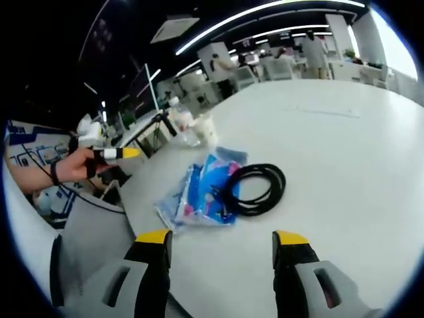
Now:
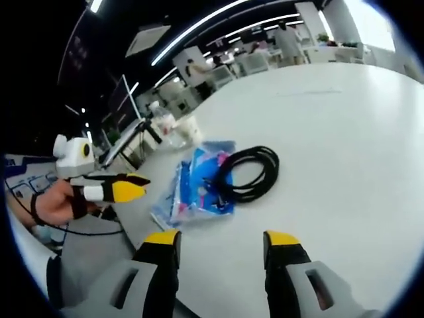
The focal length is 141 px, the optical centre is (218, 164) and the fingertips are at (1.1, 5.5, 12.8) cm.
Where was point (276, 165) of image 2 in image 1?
[282, 186]
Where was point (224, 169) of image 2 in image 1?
[233, 181]
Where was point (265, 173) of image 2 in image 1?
[270, 192]
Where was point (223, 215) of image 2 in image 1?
[226, 225]
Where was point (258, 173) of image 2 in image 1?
[263, 190]
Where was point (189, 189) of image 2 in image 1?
[197, 193]
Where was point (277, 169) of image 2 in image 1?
[283, 190]
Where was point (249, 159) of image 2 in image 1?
[257, 174]
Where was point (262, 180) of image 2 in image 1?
[266, 198]
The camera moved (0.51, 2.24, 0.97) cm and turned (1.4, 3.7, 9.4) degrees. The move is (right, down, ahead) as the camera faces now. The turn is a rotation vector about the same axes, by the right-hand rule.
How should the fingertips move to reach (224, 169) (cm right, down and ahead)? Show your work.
Match in image 1: (233, 181)
Lens distortion: small
Without the rotation = (233, 181) rotated by (-1.4, -3.7, -9.4) degrees = (227, 182)
Disparity in y = 182 - 169 = 13 px
Pixels from centre = 182 - 164 = 18 px
Depth = (focal length * move down - pixels from centre * move ahead) / disparity = (141 * 2.24 - 18 * 0.97) / 13 = (315.84 - 17.46) / 13 = 298.38 / 13 = 23.0 cm
Right of the camera = (x - centre x) * depth / focal length = (224 - 218) * 23.0 / 141 = 1.0 cm
Down from the camera = (y - centre y) * depth / focal length = (169 - 164) * 23.0 / 141 = 0.8 cm
Offset = (right, down, depth) - fingertips = (1.0, 0.8, 23.0) - (1.1, 5.5, 12.8) = (-0.1, -4.7, 10.2) cm
Between the fingers? no
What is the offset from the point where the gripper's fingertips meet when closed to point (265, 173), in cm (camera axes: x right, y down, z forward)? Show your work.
Match in image 1: (270, 192)
Lens distortion: small
Without the rotation = (270, 192) rotated by (-1.4, -3.7, -9.4) degrees = (264, 187)
Disparity in y = 187 - 173 = 14 px
Pixels from centre = 187 - 164 = 23 px
Depth = (focal length * move down - pixels from centre * move ahead) / disparity = (141 * 2.24 - 23 * 0.97) / 14 = (315.84 - 22.31) / 14 = 293.53 / 14 = 21.0 cm
Right of the camera ~ 7.3 cm
Down from the camera ~ 1.4 cm
Offset = (right, down, depth) - fingertips = (7.3, 1.4, 21.0) - (1.1, 5.5, 12.8) = (6.2, -4.1, 8.2) cm
Between the fingers? no
